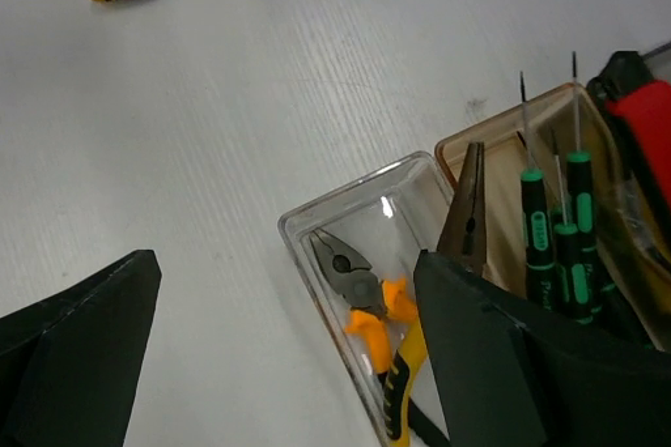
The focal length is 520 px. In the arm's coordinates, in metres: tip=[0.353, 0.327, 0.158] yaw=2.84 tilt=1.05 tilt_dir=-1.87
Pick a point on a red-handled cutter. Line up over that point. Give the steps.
Red-handled cutter: at (661, 153)
Where the gripper would land: (289, 277)
Gap right in the picture ≈ 0.178 m
Gap up in the picture ≈ 0.055 m
Picture right, in the arm's axes = (cos(yaw), sin(yaw)) = (cos(2.84), sin(2.84)) = (-0.955, 0.297)
Picture up, in the arm's axes = (-sin(yaw), cos(yaw)) = (-0.297, -0.955)
Move = gap right · picture right + gap up · picture up = 0.178 · (-0.955, 0.297) + 0.055 · (-0.297, -0.955) = (-0.186, 0.000) m
Target = tip + move = (0.353, 0.327) + (-0.186, 0.000) = (0.167, 0.327) m
Length of the move = √((-0.186)² + 0.000²) = 0.186 m
Lined up already (within 0.02 m)? 0.186 ≥ 0.02, so no
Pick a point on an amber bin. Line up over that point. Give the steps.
Amber bin: at (497, 128)
Where the gripper would land: (289, 277)
Gap right in the picture ≈ 0.100 m
Gap up in the picture ≈ 0.068 m
Picture right, in the arm's axes = (cos(yaw), sin(yaw)) = (cos(2.84), sin(2.84)) = (-0.955, 0.297)
Picture up, in the arm's axes = (-sin(yaw), cos(yaw)) = (-0.297, -0.955)
Move = gap right · picture right + gap up · picture up = 0.100 · (-0.955, 0.297) + 0.068 · (-0.297, -0.955) = (-0.116, -0.035) m
Target = tip + move = (0.353, 0.327) + (-0.116, -0.035) = (0.237, 0.292) m
Length of the move = √((-0.116)² + (-0.035)²) = 0.121 m
Lined up already (within 0.02 m)? 0.121 ≥ 0.02, so no
